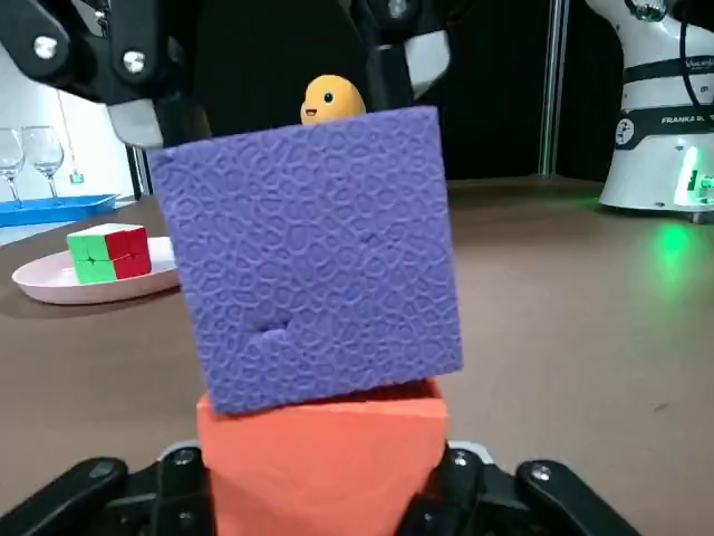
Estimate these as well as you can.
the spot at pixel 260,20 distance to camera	111.2 cm
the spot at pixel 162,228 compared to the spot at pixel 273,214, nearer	The spot at pixel 273,214
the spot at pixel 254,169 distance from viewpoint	8.1 cm
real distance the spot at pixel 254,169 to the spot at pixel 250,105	121.3 cm
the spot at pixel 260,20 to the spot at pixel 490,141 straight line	71.0 cm
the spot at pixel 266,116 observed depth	118.9 cm
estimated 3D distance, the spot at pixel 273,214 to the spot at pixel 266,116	120.7 cm
